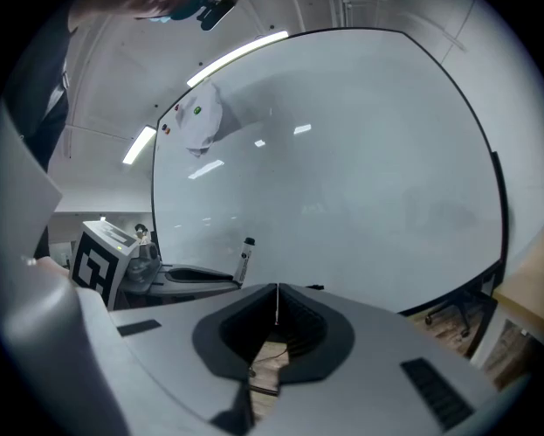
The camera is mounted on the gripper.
Tell me the distance from the viewpoint to pixel (335, 130).
[A] 0.22m [B] 0.40m
[A]
I need the actual distance from pixel (201, 283) to pixel (278, 118), not the on-screen one.
[A] 0.19m [B] 0.35m [C] 0.62m
[B]
Is pixel (201, 283) less than 0.25m away from where the picture was taken?
[A] Yes [B] No
[A]
